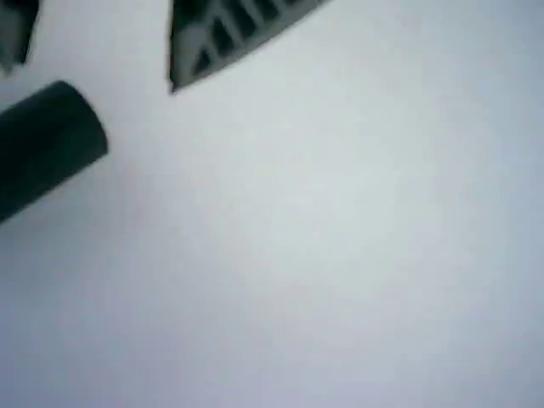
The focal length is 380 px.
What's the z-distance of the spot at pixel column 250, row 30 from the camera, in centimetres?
I'd estimate 7.2 centimeters.
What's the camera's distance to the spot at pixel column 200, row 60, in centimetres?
Somewhere near 7.7 centimeters.
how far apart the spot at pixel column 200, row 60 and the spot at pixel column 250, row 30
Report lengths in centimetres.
~1.2 centimeters
